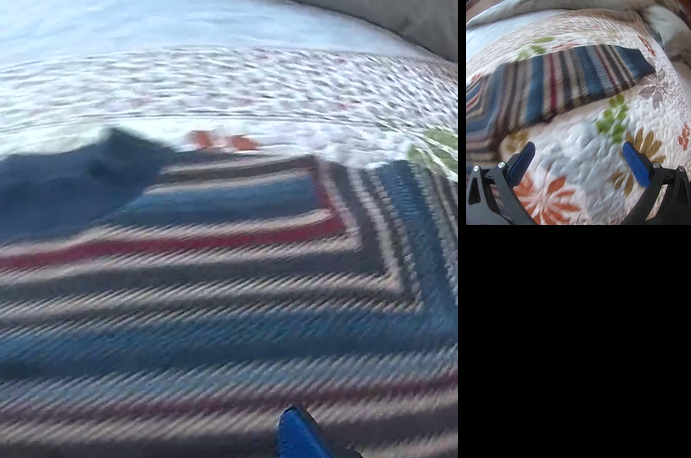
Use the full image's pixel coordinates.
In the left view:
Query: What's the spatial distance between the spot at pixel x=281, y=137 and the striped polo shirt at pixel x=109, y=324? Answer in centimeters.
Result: 21.7
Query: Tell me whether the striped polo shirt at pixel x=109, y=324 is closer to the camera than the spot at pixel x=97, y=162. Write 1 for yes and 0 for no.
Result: 1
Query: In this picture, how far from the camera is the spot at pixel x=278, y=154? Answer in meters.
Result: 0.317
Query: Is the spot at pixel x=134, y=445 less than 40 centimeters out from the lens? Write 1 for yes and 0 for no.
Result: 1
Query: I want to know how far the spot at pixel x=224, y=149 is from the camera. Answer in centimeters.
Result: 31.2
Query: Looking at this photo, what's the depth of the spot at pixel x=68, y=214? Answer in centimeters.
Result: 23.9
